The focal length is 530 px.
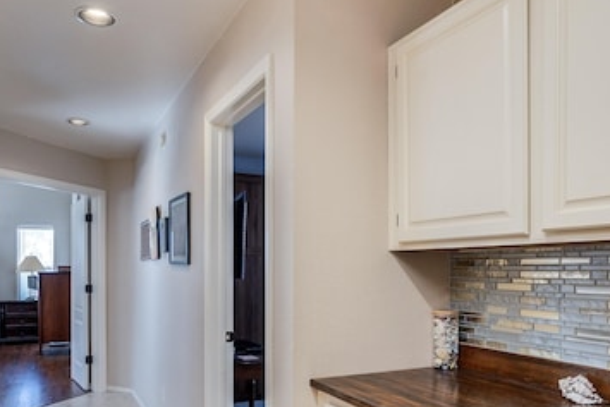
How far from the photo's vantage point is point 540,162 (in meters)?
1.37

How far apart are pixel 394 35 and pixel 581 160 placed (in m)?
0.95

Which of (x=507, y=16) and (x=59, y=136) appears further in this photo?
(x=59, y=136)

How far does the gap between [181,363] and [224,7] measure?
6.61 ft

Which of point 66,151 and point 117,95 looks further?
point 66,151

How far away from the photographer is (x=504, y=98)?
148 centimetres

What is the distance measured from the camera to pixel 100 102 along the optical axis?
3656 millimetres

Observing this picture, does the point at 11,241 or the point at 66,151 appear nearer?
the point at 66,151

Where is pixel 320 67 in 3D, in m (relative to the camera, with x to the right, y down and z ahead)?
(0.05, -0.45, 1.86)

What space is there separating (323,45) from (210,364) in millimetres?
1613

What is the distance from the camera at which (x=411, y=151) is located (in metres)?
1.82

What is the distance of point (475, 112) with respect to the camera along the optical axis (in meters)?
1.57

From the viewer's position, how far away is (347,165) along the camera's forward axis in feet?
6.14

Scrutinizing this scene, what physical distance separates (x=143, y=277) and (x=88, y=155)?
1561 mm

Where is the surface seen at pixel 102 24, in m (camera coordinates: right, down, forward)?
(-0.92, -0.79, 2.54)

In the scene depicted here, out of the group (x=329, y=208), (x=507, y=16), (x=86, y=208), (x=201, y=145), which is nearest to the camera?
(x=507, y=16)

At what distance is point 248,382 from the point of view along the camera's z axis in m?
3.61

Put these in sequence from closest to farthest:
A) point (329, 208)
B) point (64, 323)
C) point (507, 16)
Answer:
1. point (507, 16)
2. point (329, 208)
3. point (64, 323)

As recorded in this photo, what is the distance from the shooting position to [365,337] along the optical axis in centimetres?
182

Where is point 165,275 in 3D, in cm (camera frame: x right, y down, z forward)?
(-95, 50, 359)

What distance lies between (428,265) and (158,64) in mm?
1894

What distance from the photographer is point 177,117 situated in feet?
11.4

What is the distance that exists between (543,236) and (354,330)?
0.73 meters
